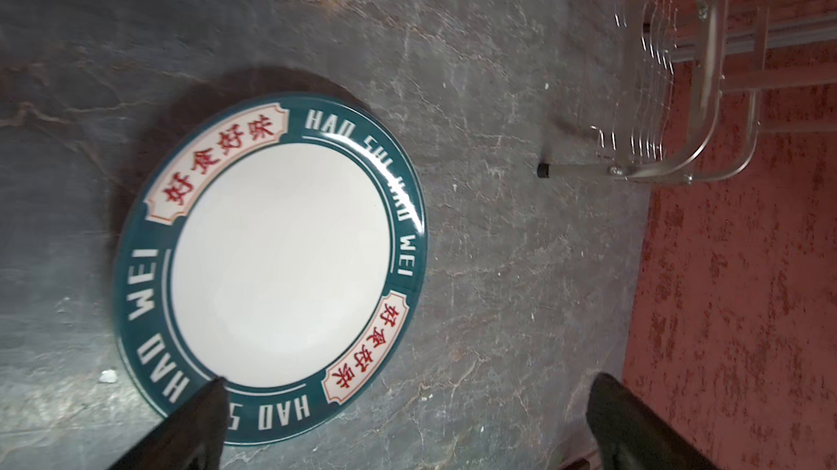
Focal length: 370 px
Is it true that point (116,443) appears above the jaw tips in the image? No.
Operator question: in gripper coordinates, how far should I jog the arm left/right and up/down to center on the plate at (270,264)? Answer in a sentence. To center the plate at (270,264) on the tool axis, the gripper moves 7.6 cm to the left and 3.7 cm down.
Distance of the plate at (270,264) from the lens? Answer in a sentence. It's roughly 20.0 cm from the lens.
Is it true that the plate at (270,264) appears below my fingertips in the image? No.
